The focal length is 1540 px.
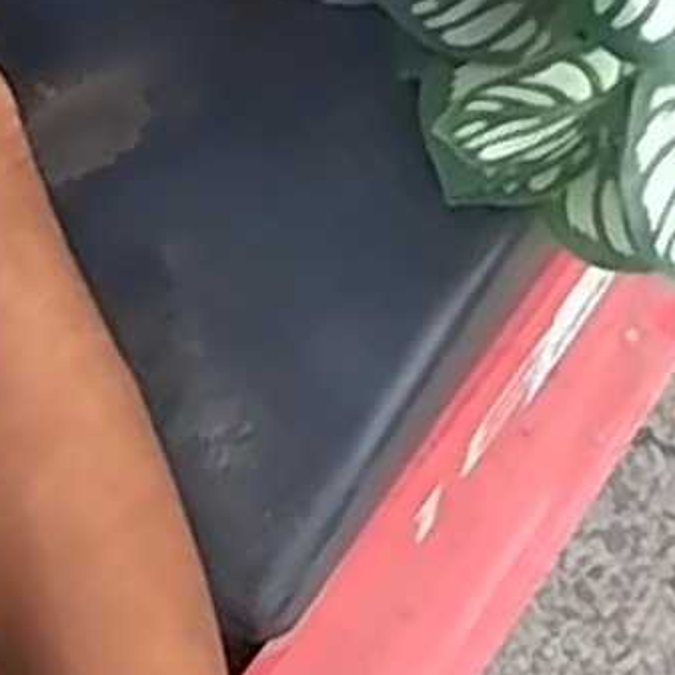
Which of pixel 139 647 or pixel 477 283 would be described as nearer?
pixel 139 647

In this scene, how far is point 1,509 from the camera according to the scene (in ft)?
1.52

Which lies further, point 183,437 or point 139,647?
point 183,437

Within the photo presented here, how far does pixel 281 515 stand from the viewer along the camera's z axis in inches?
22.17

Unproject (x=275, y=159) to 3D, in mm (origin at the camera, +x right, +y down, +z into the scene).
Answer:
(-24, -69, 595)

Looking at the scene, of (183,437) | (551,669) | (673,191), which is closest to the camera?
(673,191)

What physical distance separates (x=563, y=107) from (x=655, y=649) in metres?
1.52

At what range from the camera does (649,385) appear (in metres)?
1.76

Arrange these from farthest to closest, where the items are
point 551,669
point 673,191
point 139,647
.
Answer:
1. point 551,669
2. point 673,191
3. point 139,647

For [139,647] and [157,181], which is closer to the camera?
[139,647]

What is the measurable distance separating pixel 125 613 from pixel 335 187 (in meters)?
0.20

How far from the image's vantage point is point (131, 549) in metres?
0.46

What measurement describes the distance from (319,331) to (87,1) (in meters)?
0.17

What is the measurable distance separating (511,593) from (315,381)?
1.15 m

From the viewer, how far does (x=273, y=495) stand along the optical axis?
22.23 inches

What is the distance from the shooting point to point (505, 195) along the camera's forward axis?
1.855 ft

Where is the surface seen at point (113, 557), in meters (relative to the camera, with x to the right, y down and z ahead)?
(-0.065, 0.064, 0.456)

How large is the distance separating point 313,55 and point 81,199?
107 millimetres

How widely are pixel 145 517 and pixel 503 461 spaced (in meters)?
1.28

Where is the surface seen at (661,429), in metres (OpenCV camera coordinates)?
(0.435, 0.123, 2.062)

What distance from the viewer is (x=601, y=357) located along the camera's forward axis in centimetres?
174.2

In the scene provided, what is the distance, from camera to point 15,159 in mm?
503

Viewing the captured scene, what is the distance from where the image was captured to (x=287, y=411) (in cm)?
57.0
